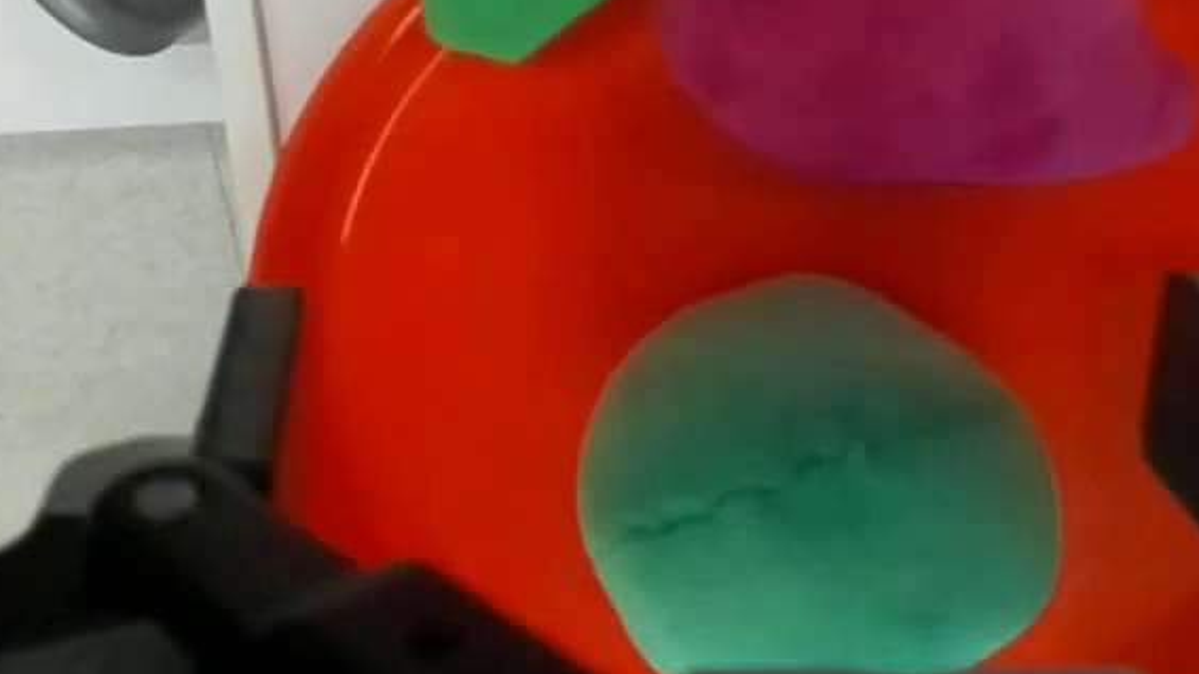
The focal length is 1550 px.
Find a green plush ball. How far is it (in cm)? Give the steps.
Location: (819, 487)
Opposite edges: (578, 477), (1053, 473)
Apparent span = √((1053 − 578)² + (477 − 473)²) = 475 px
Real span ≈ 6.6 cm
Depth = focal length × real span / apparent span = 1550 × 6.6 / 475 = 21.5 cm
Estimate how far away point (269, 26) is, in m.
0.271
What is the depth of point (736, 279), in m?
0.255
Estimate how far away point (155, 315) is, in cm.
126.1
